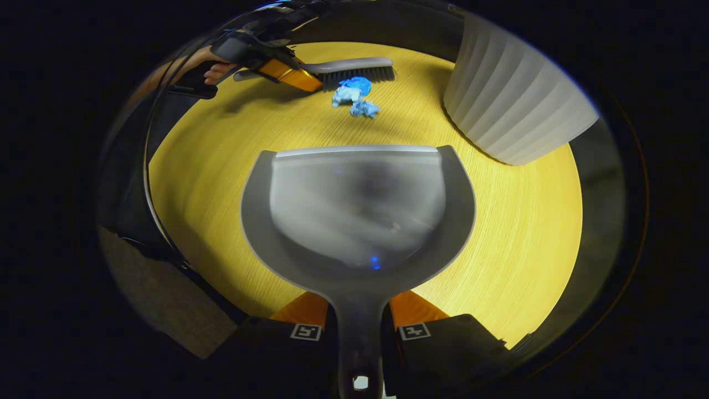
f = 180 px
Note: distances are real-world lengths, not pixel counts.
(1) Distance of the point at (316, 129) relative to the point at (458, 310)? Reply in plain English.
Solution: Around 30.6 cm, point to point.
(2) is the point at (316, 129) behind the point at (384, 178) depth-wise
(yes/no)
Solution: yes
(3) is the point at (492, 290) closer than 28 cm to the camera
(yes/no)
Solution: yes
(4) Given 8 cm, is the point at (432, 139) nearer the camera than that? (yes/no)
Solution: no
